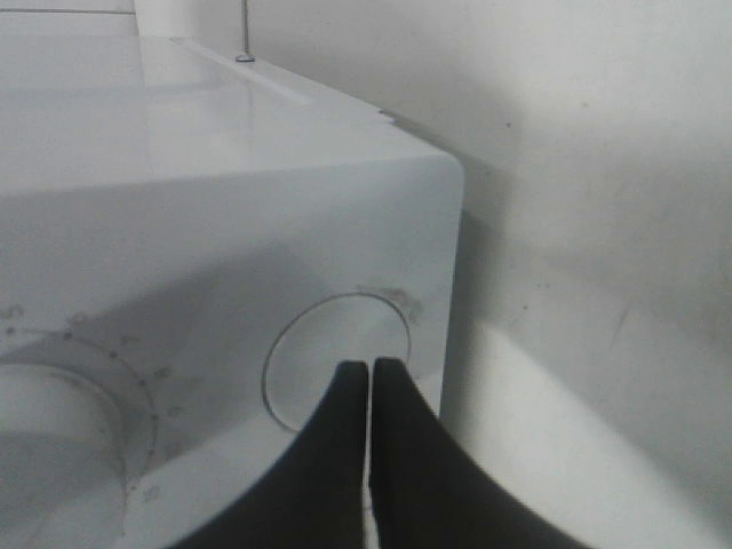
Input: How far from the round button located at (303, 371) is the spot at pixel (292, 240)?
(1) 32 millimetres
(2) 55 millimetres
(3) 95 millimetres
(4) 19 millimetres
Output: 1
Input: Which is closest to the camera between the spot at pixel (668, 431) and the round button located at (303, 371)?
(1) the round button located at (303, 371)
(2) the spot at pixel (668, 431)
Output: 2
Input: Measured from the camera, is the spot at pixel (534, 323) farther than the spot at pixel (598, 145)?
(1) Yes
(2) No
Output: 1
